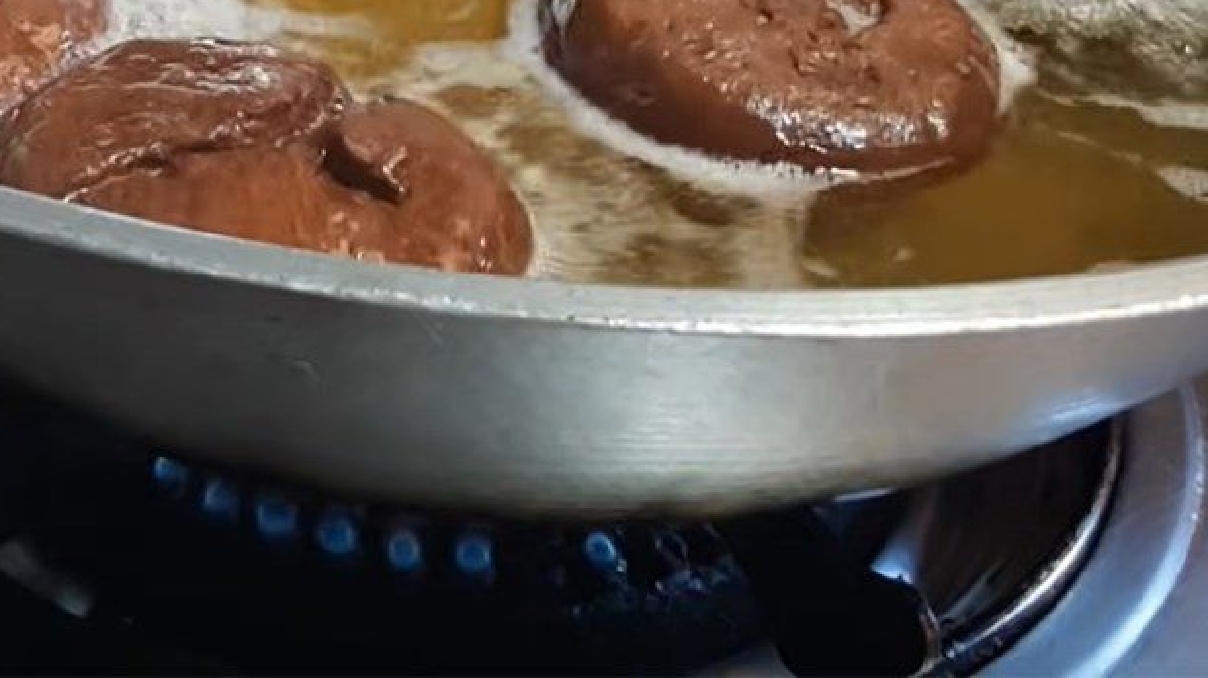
How long is the browned donut at (264, 157) in actual size? Measure in centimetres.
Answer: The length of the browned donut at (264, 157) is about 9.0 centimeters.
Estimate the distance between the camera and the browned donut at (264, 157). Measure in centimetres.
Answer: The browned donut at (264, 157) has a depth from the camera of 57.0 centimeters.
